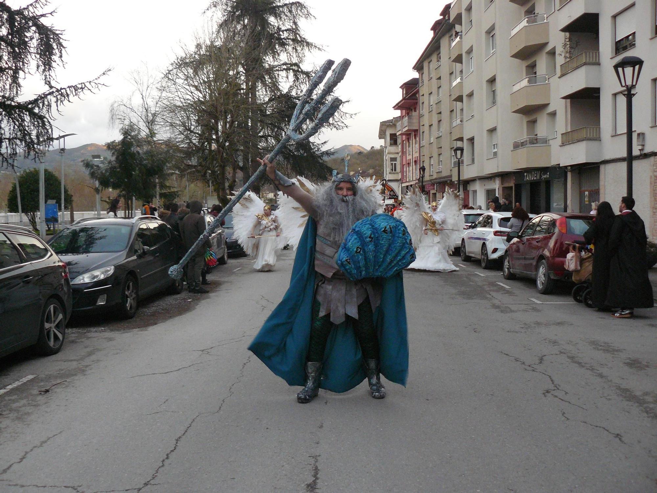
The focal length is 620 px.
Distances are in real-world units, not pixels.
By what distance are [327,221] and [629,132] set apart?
9.56 m

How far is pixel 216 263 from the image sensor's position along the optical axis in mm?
14453

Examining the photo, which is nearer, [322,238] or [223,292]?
[322,238]

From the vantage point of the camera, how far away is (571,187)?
1028 inches

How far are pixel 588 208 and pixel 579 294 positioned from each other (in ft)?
53.1

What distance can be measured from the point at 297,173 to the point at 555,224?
25843 millimetres

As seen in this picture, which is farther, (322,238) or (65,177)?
(65,177)

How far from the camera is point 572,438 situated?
13.5 ft

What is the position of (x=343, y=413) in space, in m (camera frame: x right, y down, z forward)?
(0.11, 1.25, 4.59)

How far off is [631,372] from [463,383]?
184 cm

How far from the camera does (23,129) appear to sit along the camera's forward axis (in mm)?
13867

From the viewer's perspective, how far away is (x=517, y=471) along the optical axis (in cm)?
356

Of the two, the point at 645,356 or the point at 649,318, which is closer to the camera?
the point at 645,356

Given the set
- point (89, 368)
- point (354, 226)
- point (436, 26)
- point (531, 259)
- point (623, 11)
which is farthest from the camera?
point (436, 26)

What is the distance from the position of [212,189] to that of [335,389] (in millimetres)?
28855

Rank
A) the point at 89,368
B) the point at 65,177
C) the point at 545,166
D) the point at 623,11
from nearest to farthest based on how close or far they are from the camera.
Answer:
the point at 89,368
the point at 623,11
the point at 545,166
the point at 65,177

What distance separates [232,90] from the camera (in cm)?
2844

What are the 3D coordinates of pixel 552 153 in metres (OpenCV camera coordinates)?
(10.17, -4.21, 28.03)

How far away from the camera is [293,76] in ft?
108

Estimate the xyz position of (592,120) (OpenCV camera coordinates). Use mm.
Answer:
(11125, -5303, 25938)

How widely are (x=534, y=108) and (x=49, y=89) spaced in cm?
2240

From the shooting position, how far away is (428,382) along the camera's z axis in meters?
5.50

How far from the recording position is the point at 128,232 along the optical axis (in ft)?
33.5
